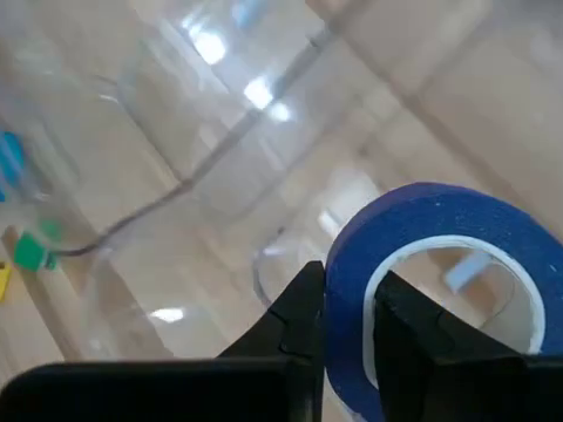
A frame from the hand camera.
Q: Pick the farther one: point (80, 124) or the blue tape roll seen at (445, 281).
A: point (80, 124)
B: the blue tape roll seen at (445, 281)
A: A
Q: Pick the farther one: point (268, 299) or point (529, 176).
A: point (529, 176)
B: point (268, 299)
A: B
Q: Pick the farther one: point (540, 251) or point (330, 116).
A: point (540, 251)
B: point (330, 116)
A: B
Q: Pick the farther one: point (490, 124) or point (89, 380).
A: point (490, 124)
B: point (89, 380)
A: A
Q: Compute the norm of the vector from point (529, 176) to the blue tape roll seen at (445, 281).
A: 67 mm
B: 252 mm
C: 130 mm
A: A
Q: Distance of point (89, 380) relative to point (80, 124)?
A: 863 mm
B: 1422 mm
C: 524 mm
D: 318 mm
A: D
